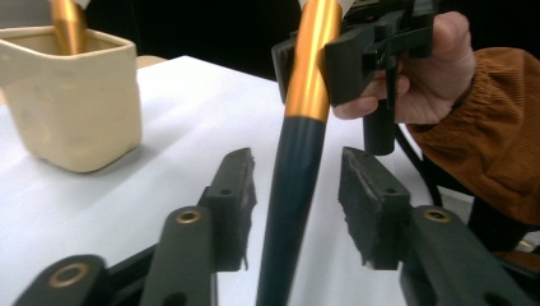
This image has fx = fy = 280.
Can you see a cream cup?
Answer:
Yes.
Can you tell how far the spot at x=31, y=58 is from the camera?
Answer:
Its depth is about 191 millimeters.
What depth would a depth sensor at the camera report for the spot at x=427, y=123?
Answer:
Maybe 241 millimeters.
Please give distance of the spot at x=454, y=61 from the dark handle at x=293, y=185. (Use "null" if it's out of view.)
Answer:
I get 165 millimeters.
